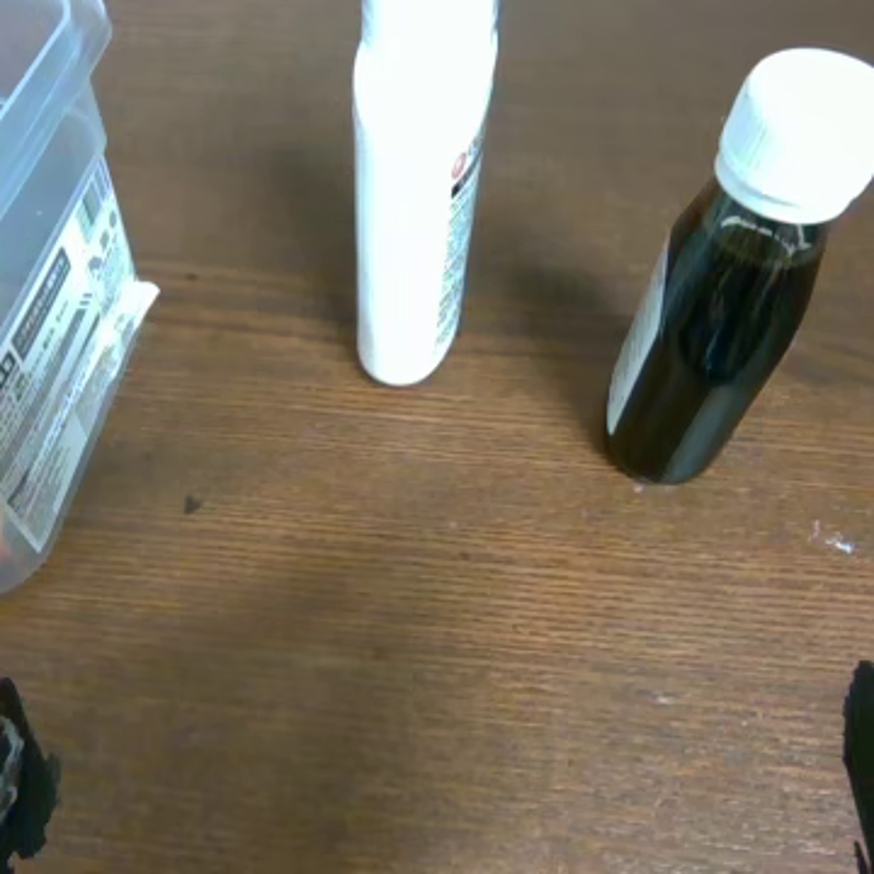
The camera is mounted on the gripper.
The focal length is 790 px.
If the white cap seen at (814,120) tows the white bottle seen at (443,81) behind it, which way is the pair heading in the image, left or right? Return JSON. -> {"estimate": "right"}
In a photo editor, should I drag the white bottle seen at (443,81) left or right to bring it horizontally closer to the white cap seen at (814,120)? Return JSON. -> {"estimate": "right"}
